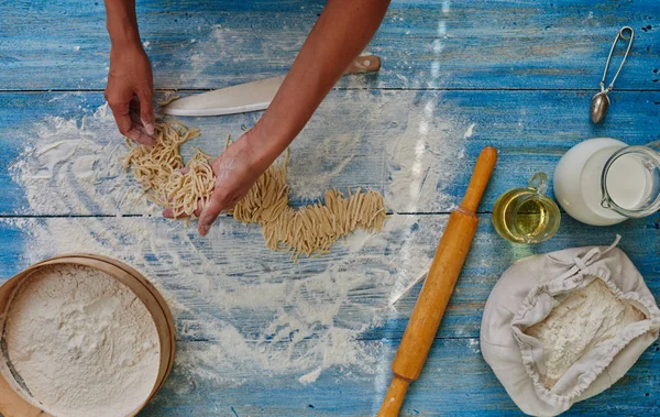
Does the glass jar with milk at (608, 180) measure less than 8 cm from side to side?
No.
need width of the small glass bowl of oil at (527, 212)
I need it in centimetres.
Best guess: 8.3 cm.
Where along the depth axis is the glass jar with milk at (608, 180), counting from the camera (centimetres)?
94.2 cm, roughly.
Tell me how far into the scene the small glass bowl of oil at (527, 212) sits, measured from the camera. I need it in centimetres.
It's 101.1 cm away.
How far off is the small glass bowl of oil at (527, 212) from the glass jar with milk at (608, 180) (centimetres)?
Best guess: 11.6 cm.
